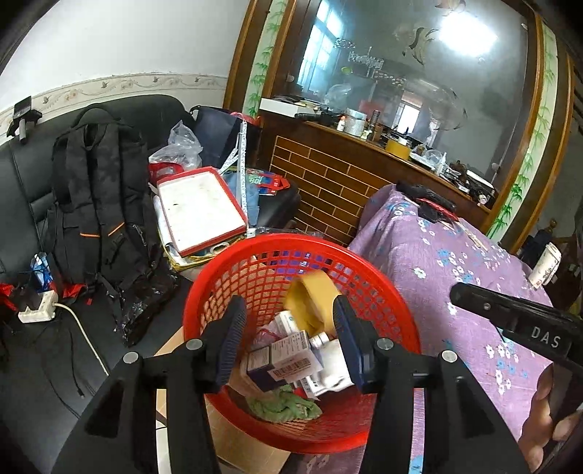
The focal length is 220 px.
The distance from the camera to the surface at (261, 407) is 20.6 cm.
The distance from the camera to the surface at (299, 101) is 91.7 cm.
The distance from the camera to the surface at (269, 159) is 107.9 cm.
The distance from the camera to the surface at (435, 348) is 20.0 cm.
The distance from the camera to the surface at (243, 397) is 20.4 cm.
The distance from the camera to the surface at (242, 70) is 94.7 cm.
